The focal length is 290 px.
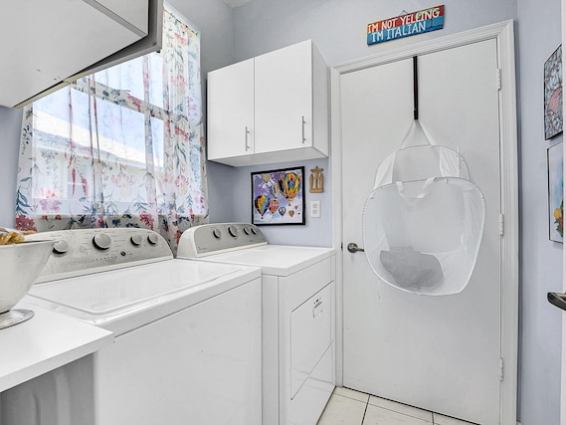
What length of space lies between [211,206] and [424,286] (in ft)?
5.10

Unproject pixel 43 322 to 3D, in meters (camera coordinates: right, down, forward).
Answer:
(-0.55, 0.25, 0.64)

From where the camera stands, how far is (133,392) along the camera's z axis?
721mm

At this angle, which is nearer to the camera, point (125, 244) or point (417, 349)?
point (125, 244)

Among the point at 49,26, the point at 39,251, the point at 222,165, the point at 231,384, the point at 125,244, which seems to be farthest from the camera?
the point at 222,165

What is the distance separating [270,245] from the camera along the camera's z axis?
233cm

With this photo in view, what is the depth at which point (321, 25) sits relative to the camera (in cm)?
222

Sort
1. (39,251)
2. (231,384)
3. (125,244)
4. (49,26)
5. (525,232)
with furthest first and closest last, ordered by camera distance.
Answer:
(525,232), (125,244), (231,384), (49,26), (39,251)

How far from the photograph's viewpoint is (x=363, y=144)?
2.07 metres

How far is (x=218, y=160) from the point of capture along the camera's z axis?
223 cm

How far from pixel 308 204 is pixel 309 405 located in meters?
1.29

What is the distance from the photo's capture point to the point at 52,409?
70cm

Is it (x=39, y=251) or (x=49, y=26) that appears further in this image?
(x=49, y=26)

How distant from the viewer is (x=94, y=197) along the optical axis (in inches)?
57.0

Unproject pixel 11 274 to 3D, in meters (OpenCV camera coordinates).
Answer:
(-0.58, 0.13, 0.59)

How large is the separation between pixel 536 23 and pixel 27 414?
98.0 inches

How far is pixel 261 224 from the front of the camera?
2403 millimetres

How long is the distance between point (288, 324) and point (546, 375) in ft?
3.94

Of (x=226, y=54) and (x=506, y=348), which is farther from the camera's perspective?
(x=226, y=54)

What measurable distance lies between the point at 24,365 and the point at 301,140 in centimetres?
165

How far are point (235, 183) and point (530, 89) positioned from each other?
6.55ft

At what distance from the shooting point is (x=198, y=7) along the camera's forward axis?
2.16 metres

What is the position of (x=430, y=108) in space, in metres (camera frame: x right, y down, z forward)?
(0.94, -0.66, 1.90)
